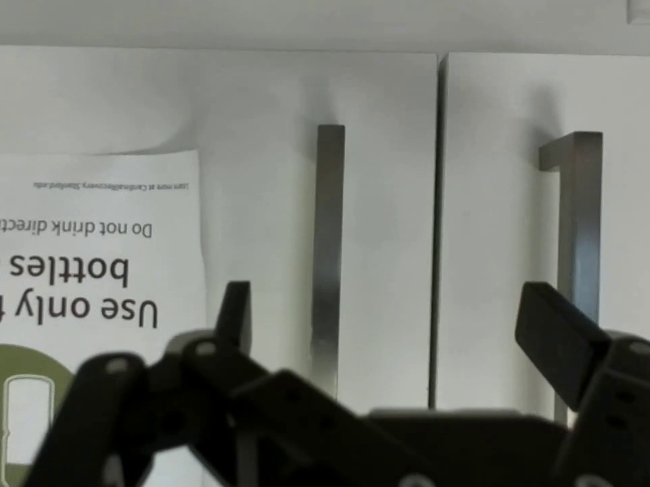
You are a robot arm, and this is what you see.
Do you see a handle anywhere?
Answer:
Yes.
Distance from camera to point (416, 199): does it exceed 30 centimeters?
Answer:
No.
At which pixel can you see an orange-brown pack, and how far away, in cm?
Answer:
I don't see any orange-brown pack in this image.
Is it the case that the poster is closer to the camera than point (89, 412)?
Answer:
No.
